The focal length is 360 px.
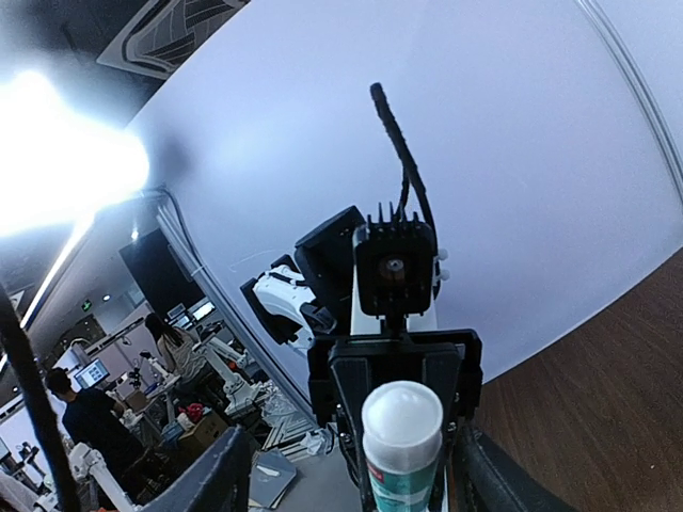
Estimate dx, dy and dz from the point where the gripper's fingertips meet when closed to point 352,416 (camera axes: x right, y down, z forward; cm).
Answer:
(0.1, 2.1, 6.5)

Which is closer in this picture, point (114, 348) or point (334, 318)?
point (334, 318)

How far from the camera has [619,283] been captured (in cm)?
62.3

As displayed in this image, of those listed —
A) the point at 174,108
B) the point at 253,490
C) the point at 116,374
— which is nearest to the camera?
the point at 174,108

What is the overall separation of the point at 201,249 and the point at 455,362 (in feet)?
2.296

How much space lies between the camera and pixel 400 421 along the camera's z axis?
8.5 cm

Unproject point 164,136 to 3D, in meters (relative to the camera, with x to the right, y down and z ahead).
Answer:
(-0.405, -0.262, 0.710)

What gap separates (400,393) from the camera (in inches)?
3.54

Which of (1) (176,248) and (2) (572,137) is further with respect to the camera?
(1) (176,248)

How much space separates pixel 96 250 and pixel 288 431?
12.064ft

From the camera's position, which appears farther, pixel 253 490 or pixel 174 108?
pixel 253 490

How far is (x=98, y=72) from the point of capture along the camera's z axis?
5.766ft

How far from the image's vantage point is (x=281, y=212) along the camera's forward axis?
0.713 m

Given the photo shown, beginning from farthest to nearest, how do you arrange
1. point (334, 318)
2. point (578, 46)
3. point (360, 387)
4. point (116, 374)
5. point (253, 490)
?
point (116, 374)
point (253, 490)
point (578, 46)
point (334, 318)
point (360, 387)

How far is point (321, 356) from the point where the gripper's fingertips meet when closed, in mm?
113

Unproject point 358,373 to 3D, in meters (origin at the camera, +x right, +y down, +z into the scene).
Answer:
(0.006, 0.060, 0.175)

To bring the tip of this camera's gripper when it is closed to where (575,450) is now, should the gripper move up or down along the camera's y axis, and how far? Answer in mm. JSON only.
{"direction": "down", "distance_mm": 224}

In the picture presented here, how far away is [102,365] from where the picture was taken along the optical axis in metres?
2.888

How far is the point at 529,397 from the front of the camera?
55.1 centimetres

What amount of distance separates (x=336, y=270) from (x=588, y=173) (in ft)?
2.039

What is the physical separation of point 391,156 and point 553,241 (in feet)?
1.202

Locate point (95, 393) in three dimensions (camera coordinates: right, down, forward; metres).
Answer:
(-1.910, 1.062, 2.155)

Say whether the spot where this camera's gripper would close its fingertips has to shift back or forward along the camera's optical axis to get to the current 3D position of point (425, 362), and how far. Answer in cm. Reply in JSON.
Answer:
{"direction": "forward", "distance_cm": 8.5}

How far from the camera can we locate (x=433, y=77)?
0.607 meters

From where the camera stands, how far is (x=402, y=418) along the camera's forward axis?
3.35 inches

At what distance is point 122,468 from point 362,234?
290.5cm

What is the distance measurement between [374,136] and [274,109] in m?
0.203
